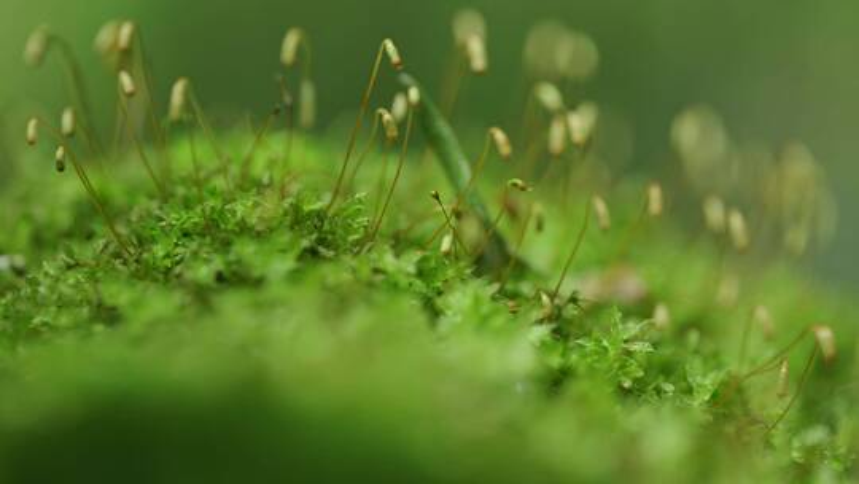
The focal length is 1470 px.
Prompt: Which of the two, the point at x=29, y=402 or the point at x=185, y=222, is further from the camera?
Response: The point at x=185, y=222.

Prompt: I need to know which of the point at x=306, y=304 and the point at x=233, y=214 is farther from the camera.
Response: The point at x=233, y=214.

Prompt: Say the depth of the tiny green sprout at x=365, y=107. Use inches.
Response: Approximately 7.5 inches.

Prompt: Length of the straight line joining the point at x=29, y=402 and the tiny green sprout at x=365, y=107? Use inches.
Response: Approximately 2.6 inches.

